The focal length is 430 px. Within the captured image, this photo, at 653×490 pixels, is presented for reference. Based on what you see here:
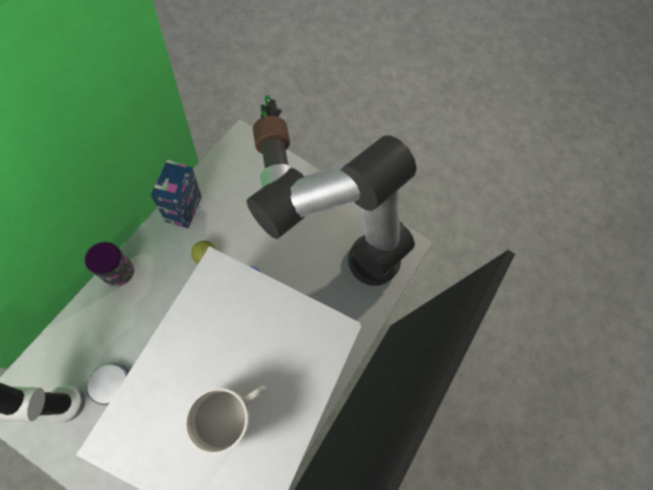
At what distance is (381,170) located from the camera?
777mm

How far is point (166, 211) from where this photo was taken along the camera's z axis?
1017 mm

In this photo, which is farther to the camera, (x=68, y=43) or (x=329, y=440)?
(x=329, y=440)

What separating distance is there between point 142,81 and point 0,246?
0.542 m

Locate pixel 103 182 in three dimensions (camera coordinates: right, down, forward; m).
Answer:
(-0.646, -0.182, 1.253)

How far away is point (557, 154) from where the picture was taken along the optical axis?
245.9cm

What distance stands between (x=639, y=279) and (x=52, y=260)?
261.9 centimetres

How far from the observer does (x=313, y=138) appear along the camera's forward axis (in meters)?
2.289

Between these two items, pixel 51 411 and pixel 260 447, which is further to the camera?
pixel 51 411

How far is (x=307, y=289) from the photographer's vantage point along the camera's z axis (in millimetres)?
1074

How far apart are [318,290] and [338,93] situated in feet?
5.396

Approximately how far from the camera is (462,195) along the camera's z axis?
7.497 feet

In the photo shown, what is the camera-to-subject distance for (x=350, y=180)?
806 millimetres

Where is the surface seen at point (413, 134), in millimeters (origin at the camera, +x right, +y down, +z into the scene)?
(481, -610, 2381)

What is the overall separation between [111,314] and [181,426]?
456 millimetres

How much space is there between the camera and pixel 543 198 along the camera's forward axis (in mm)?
2343

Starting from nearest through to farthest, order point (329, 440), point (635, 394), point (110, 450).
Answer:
1. point (110, 450)
2. point (329, 440)
3. point (635, 394)

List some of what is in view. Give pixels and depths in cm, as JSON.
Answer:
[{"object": "box", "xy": [177, 194], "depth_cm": 95.5}, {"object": "can", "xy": [105, 382], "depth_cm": 91.3}, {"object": "mug", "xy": [218, 420], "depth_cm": 65.5}]
